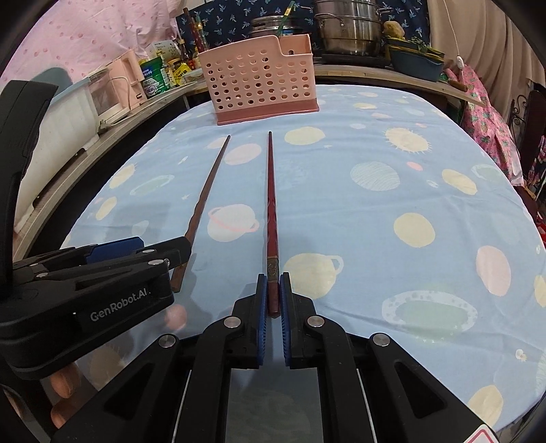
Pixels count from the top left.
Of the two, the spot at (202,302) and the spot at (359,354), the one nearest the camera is the spot at (359,354).
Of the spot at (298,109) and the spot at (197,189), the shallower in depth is the spot at (197,189).
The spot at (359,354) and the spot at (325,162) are 18.4 cm apart.
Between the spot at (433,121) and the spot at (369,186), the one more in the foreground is the spot at (369,186).
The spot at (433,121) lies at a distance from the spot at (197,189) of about 39.5 cm.
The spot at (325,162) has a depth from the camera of 20.7 cm.
